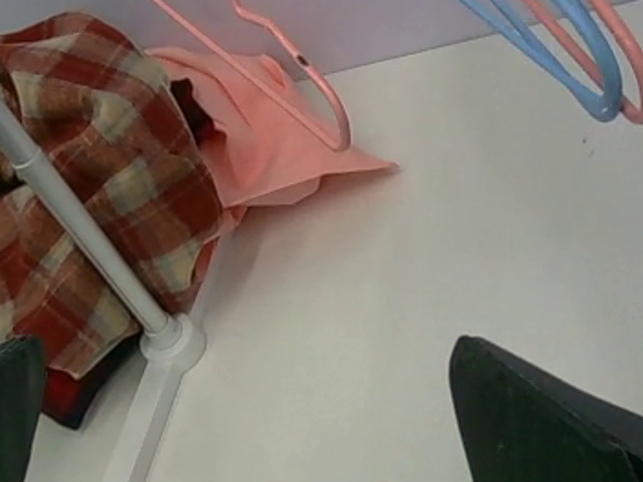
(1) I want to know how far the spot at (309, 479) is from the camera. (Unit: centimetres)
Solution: Relative to the camera, the spot at (309, 479) sits at a depth of 53.2 cm.
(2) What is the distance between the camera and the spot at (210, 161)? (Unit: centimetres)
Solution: Seen from the camera, the spot at (210, 161) lies at a depth of 71.7 cm.
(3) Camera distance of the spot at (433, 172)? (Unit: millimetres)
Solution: The spot at (433, 172) sits 712 mm from the camera.
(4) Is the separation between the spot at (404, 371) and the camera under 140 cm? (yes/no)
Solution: yes
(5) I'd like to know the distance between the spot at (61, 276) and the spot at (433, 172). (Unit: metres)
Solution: The direct distance between the spot at (61, 276) and the spot at (433, 172) works out to 0.364 m.
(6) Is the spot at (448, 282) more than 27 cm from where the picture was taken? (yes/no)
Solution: yes
